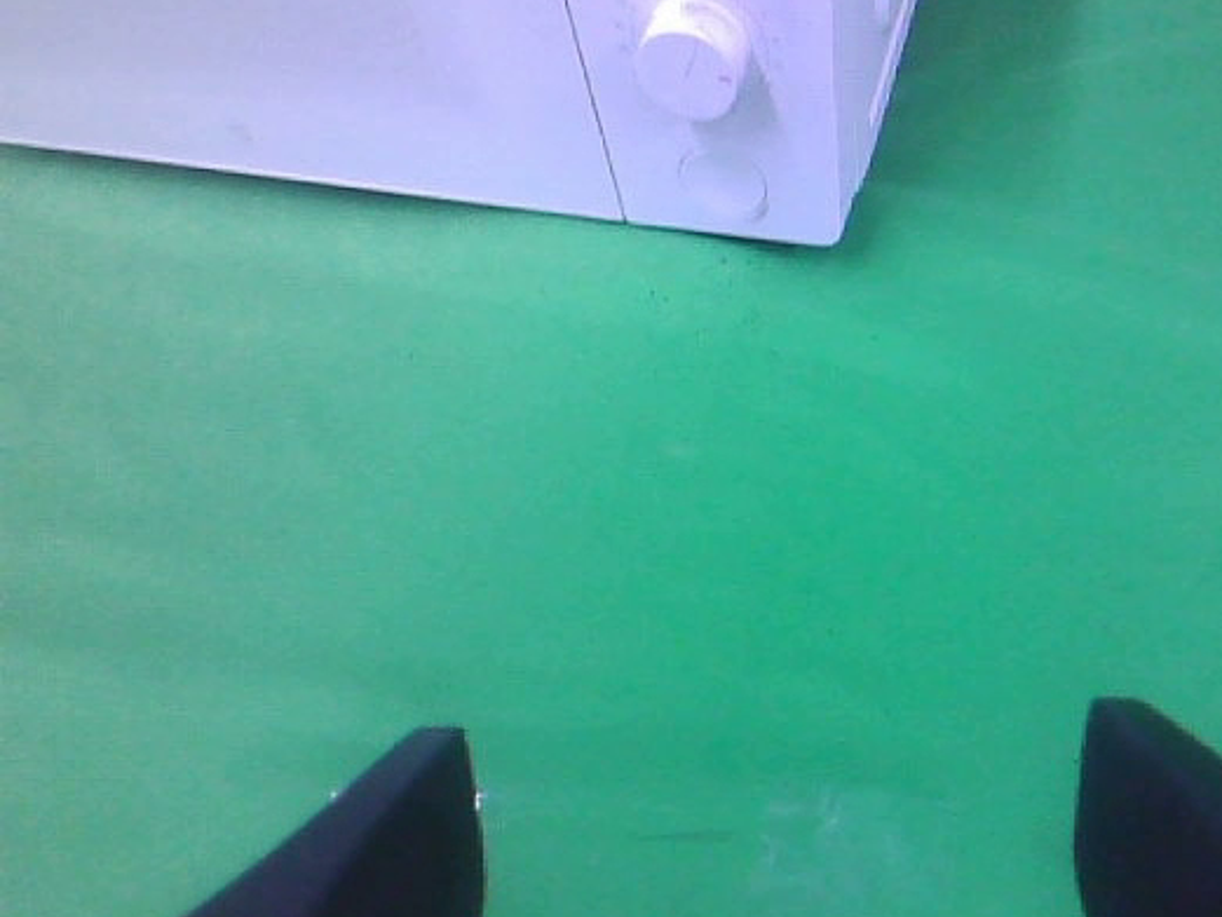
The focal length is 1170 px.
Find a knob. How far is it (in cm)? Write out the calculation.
Pixel: (695, 43)
Edges: (640, 39), (745, 74)
Span in pixels = sqrt((745 - 640)^2 + (74 - 39)^2) = 111 px
Real span: about 3.5 cm
Depth = focal length * real span / span in pixels = 1170 * 3.5 / 111 = 36.9 cm
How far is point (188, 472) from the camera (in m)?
0.454
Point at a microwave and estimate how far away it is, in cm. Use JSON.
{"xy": [711, 102], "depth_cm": 39.5}
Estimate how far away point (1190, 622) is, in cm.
40.3
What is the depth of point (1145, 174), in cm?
51.0
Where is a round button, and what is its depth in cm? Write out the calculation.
Pixel: (721, 181)
Edges: (683, 186), (765, 186)
Span in pixels = 765 - 683 = 82 px
Real span: about 3.3 cm
Depth = focal length * real span / span in pixels = 1170 * 3.3 / 82 = 47.1 cm
